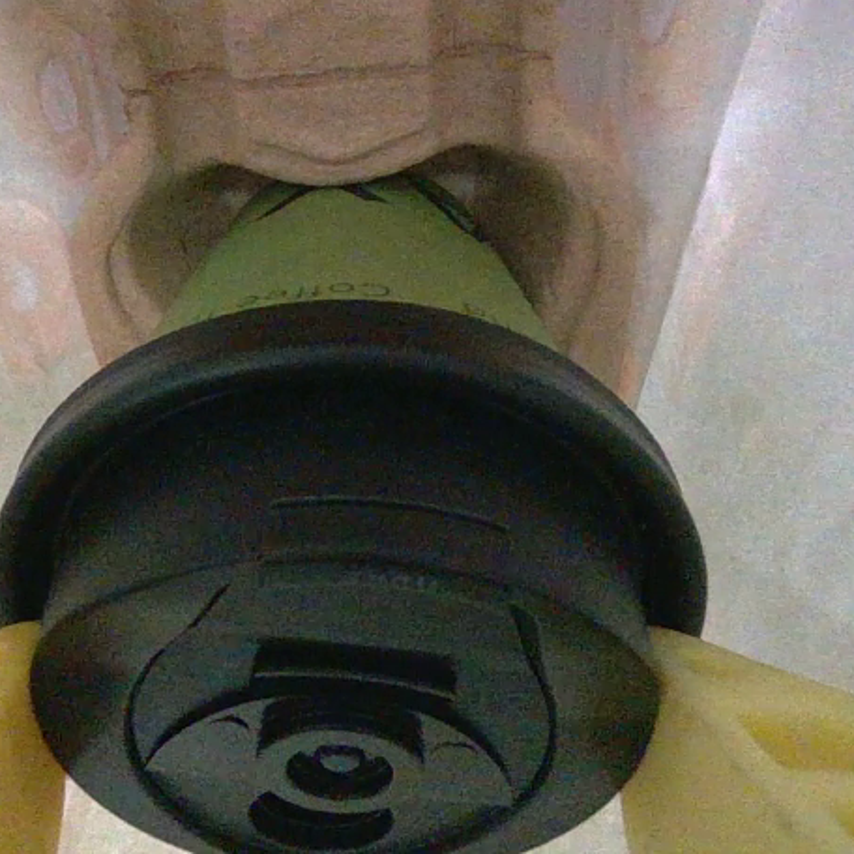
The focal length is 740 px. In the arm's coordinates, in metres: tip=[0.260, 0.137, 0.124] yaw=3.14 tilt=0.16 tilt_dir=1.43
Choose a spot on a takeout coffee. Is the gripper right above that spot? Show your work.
Takeout coffee: at (341, 574)
Spot straight below the gripper: (345, 667)
Offset right in the image: about 0.000 m
Offset up in the image: about 0.038 m
Image right, in the arm's axes = (cos(yaw), sin(yaw)) = (cos(3.14), sin(3.14)) = (-1.000, 0.002)
Image up, in the arm's axes = (-sin(yaw), cos(yaw)) = (-0.002, -1.000)
Move = offset right * image right + offset up * image up = 0.000 * (-1.000, 0.002) + 0.038 * (-0.002, -1.000) = (0.000, -0.038) m
Goal = tip + move = (0.260, 0.137) + (0.000, -0.038) = (0.260, 0.099) m
Distance to move = sqrt(0.000^2 + (-0.038)^2) = 0.038 m
Lined up (within 0.02 m)? 0.038 >= 0.02, so no
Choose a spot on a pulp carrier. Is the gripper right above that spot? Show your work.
Pulp carrier: at (304, 70)
Spot straight below the gripper: (345, 667)
Offset right in the image: about -0.009 m
Offset up in the image: about 0.057 m
Image right, in the arm's axes = (cos(yaw), sin(yaw)) = (cos(3.14), sin(3.14)) = (-1.000, 0.002)
Image up, in the arm's axes = (-sin(yaw), cos(yaw)) = (-0.002, -1.000)
Move = offset right * image right + offset up * image up = -0.009 * (-1.000, 0.002) + 0.057 * (-0.002, -1.000) = (0.009, -0.057) m
Goal = tip + move = (0.260, 0.137) + (0.009, -0.057) = (0.269, 0.080) m
Distance to move = sqrt(0.009^2 + (-0.057)^2) = 0.058 m
Lined up (within 0.02 m)? 0.058 >= 0.02, so no
